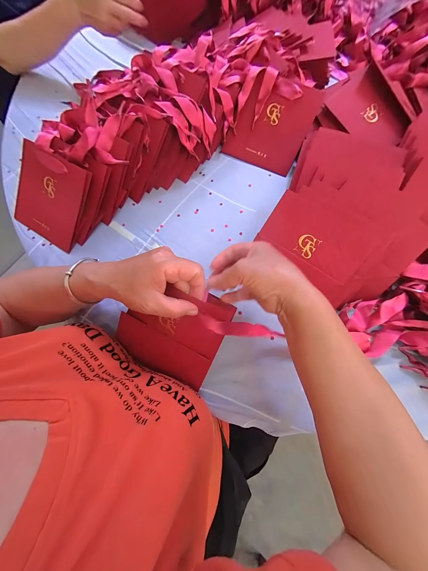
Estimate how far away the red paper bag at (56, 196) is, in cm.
36.2
